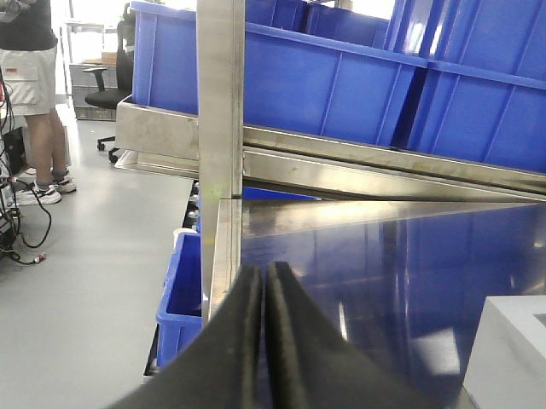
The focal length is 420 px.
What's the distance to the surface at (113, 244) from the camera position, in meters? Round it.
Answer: about 2.03 meters
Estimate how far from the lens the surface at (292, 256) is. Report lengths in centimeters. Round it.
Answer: about 49 centimeters
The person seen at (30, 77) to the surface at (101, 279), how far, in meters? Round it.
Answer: about 1.16 meters
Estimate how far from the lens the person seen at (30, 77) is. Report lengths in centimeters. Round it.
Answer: about 218 centimeters
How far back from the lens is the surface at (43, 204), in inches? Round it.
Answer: about 95 inches
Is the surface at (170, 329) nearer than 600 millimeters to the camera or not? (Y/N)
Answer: N
